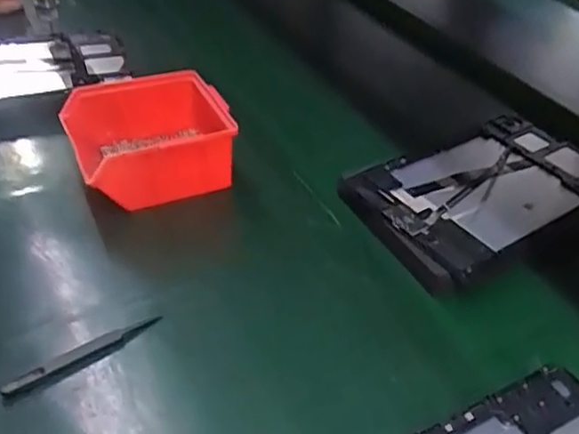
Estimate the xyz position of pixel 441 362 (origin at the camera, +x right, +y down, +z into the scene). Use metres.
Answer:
(0.122, 0.117, 0.506)

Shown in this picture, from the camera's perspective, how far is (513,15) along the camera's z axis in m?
1.518

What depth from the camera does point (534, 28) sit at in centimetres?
149.6

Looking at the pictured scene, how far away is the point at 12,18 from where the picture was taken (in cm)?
81.9

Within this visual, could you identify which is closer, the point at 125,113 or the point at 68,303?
the point at 68,303

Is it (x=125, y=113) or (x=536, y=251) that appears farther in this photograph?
(x=125, y=113)

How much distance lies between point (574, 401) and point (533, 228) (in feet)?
0.600

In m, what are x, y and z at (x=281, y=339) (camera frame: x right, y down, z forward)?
(-0.007, 0.103, 0.536)

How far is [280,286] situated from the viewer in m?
0.543

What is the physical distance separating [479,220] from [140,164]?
29.6 centimetres

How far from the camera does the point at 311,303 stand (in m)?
0.544

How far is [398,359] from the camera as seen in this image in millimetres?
518

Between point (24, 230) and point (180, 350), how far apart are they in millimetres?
179

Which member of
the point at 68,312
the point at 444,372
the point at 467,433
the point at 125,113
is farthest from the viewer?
the point at 125,113

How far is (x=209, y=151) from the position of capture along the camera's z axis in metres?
0.541

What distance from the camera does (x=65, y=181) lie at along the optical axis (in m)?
0.583

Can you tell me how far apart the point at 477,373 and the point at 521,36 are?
1256 mm

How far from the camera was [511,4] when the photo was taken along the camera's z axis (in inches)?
58.18

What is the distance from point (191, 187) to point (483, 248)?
26.0cm

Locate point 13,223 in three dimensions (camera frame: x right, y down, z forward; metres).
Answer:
(-0.233, 0.006, 0.542)

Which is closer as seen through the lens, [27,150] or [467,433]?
[467,433]

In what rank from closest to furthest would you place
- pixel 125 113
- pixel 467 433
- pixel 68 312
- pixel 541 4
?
1. pixel 467 433
2. pixel 68 312
3. pixel 125 113
4. pixel 541 4

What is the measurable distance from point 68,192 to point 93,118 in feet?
0.237
